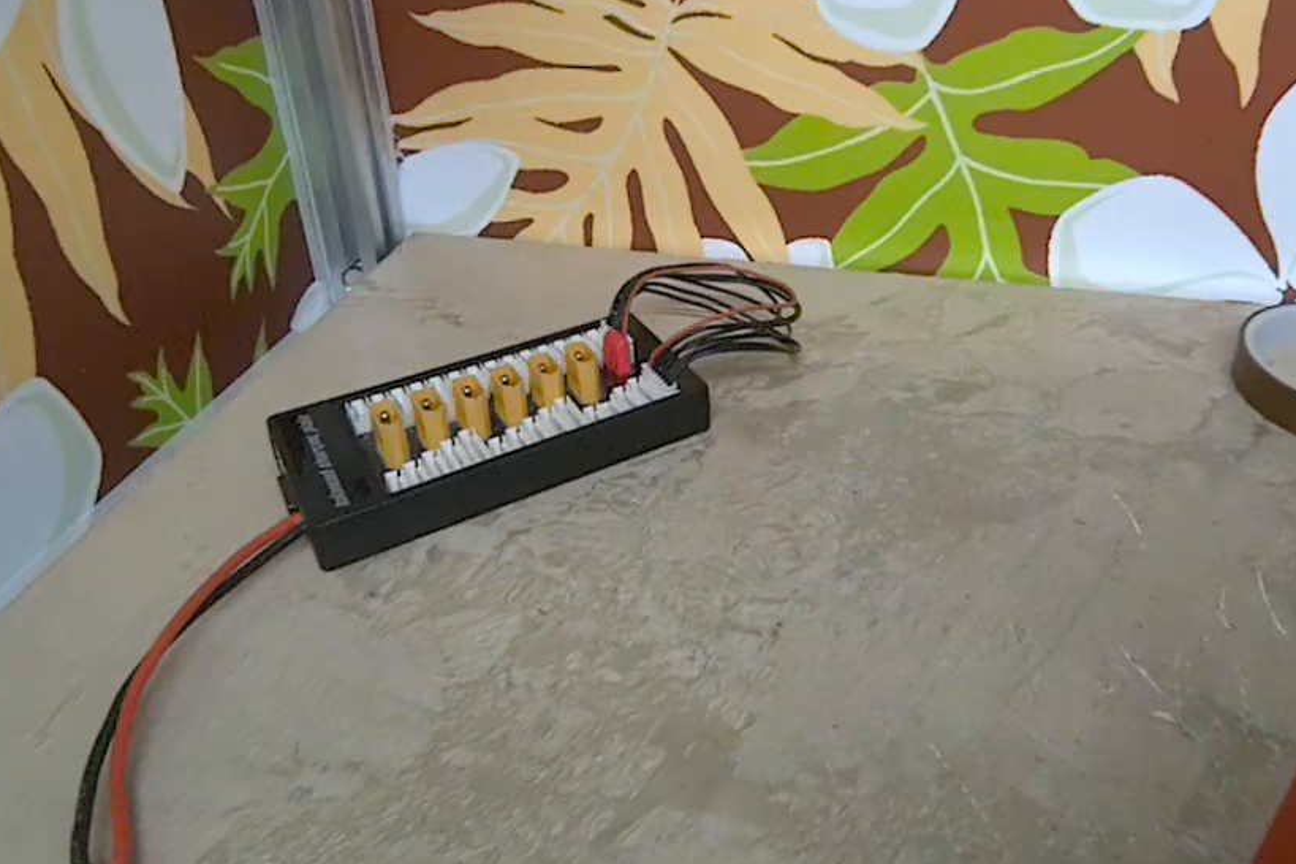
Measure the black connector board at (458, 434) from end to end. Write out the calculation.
Actual size ~ 11.1 cm
Endpoints: (285, 499), (610, 378)
Apparent size = sqrt((610 - 285)**2 + (499 - 378)**2) = 347 px
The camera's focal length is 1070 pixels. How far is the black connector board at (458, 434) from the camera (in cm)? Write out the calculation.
Depth = focal length * actual size / apparent size = 1070 * 11.1 / 347 = 34.2 cm
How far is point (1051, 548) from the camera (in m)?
0.340
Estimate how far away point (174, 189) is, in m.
0.451
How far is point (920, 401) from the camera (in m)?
0.410
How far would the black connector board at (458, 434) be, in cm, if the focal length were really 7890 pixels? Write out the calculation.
Depth = focal length * actual size / apparent size = 7890 * 11.1 / 347 = 252.4 cm
